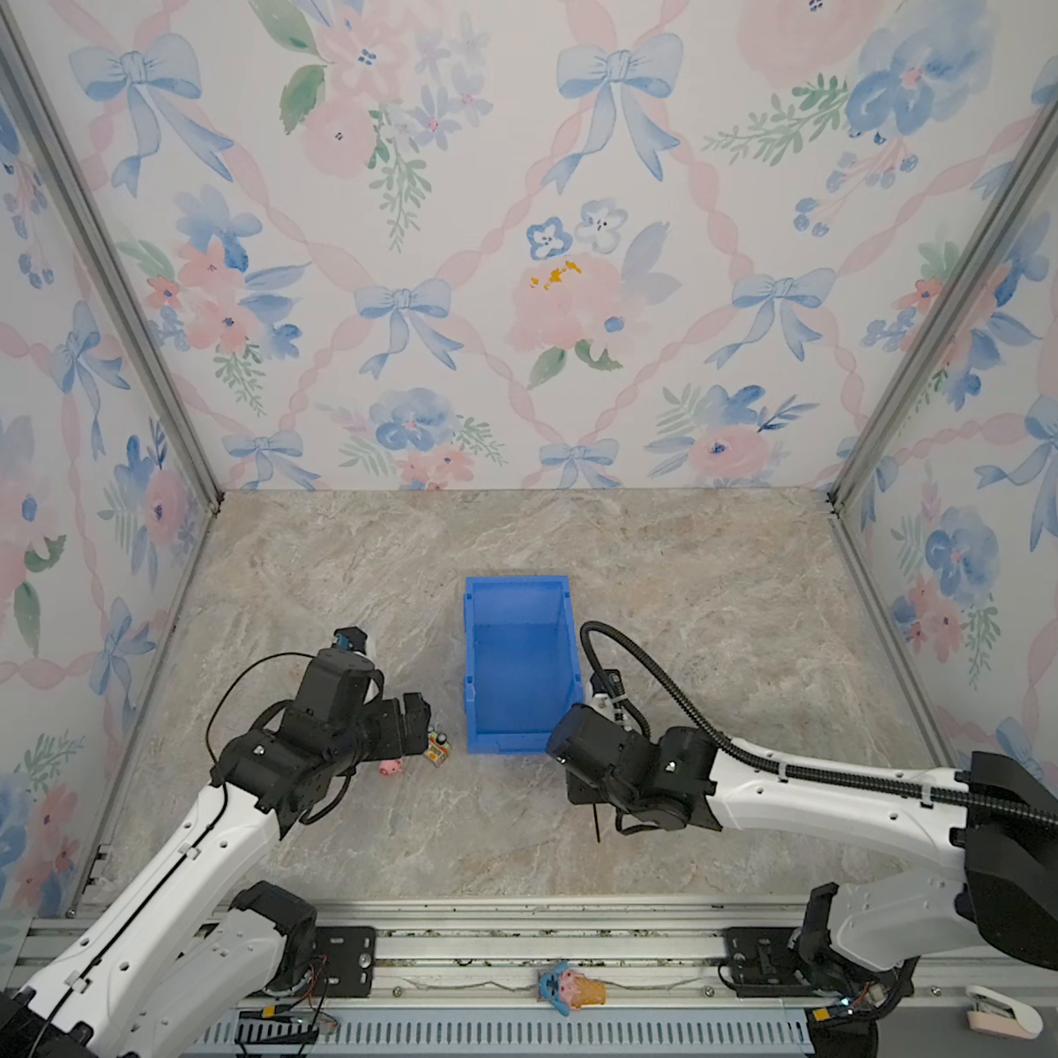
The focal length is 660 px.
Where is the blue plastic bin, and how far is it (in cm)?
(520, 634), 103.1 cm
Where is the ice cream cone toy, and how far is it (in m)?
(565, 988), 0.713 m
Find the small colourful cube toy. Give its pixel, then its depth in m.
(438, 750), 0.894 m
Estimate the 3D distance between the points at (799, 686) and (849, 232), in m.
0.637
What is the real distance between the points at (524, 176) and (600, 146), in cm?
10.0
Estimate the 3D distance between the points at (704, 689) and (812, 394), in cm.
52.6
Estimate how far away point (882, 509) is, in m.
1.169
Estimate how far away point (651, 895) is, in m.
0.810
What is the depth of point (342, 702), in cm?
61.7
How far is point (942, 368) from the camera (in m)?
0.992
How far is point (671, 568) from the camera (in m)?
1.127
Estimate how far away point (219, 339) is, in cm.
101.5
